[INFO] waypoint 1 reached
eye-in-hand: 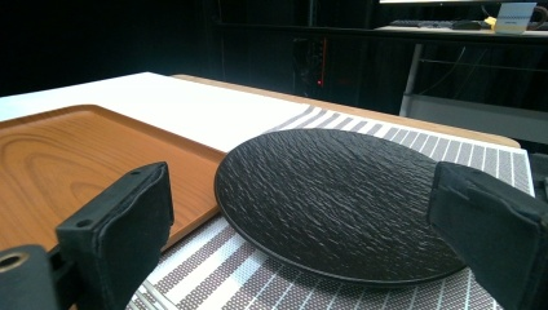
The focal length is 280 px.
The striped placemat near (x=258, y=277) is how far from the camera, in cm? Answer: Roughly 18.0 centimetres.
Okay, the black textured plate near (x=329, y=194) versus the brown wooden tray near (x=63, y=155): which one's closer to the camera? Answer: The black textured plate.
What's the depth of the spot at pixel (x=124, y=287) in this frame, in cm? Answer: Roughly 6.5 centimetres.
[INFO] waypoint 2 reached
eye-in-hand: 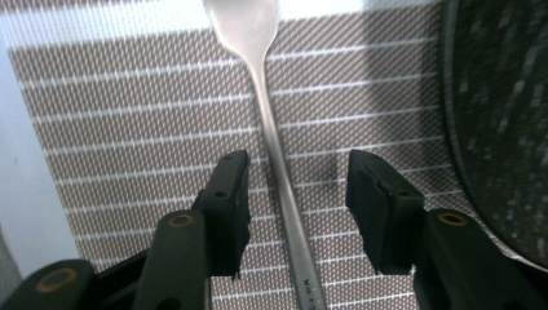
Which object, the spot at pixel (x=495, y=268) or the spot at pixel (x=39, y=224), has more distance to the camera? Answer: The spot at pixel (x=39, y=224).
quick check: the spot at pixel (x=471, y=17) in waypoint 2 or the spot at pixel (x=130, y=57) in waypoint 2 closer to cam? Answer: The spot at pixel (x=471, y=17) in waypoint 2.
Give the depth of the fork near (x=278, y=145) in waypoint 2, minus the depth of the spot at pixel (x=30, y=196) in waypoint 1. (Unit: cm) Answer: -13.8 centimetres.
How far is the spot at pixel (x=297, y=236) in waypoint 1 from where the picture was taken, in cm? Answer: Roughly 18.7 centimetres.
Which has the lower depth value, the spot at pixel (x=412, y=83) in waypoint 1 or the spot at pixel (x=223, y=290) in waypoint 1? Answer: The spot at pixel (x=223, y=290) in waypoint 1.
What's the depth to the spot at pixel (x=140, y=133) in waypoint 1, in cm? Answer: Roughly 37.9 centimetres.
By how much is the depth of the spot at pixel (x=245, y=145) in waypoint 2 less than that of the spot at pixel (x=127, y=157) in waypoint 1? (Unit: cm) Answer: 20.7 centimetres.
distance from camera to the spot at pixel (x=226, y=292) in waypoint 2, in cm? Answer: Roughly 13.5 centimetres.
